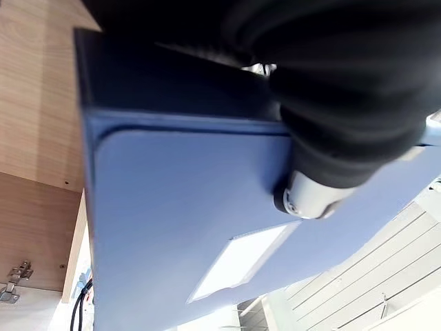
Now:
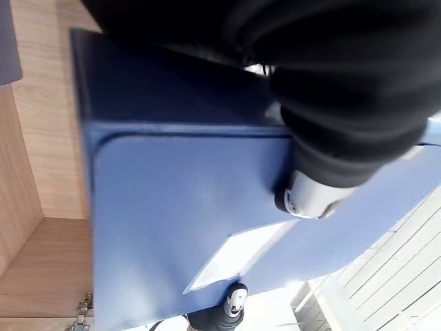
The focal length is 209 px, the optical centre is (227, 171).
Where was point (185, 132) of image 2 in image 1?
moved
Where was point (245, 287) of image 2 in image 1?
hidden
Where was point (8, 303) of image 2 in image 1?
out of view
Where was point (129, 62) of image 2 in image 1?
on the gripper
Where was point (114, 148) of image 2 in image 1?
on the gripper
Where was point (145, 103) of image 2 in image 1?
on the gripper
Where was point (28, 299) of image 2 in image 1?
out of view
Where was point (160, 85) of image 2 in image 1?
on the gripper
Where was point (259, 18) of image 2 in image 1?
on the gripper
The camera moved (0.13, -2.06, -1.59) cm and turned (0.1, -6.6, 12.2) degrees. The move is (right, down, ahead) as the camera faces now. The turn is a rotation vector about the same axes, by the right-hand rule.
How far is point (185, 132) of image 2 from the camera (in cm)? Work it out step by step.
Match in image 1: it moved, so can't triangulate
Estimated depth ≈ 6.0 cm
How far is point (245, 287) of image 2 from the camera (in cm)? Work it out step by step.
Match in image 1: hidden, so can't triangulate
Estimated depth ≈ 20.5 cm
